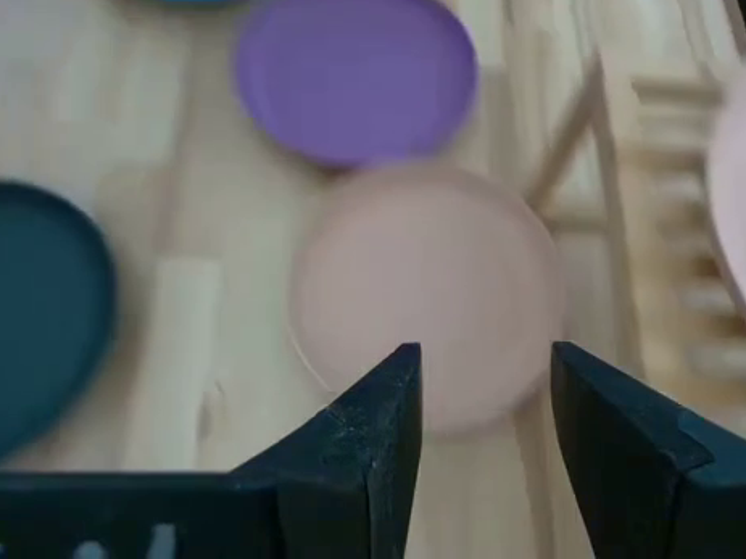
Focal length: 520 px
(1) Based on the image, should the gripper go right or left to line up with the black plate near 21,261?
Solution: left
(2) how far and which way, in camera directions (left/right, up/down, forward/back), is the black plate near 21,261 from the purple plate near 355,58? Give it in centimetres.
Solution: 21.4 cm left, then 17.8 cm down, then 9.5 cm back
